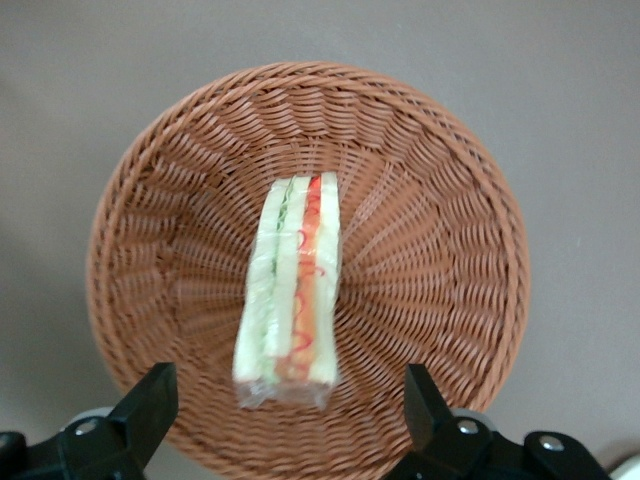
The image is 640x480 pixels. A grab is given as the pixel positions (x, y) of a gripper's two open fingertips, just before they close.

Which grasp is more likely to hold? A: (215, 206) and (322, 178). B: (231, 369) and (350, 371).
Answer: B

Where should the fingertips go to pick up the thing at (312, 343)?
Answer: [[212, 318], [367, 317]]

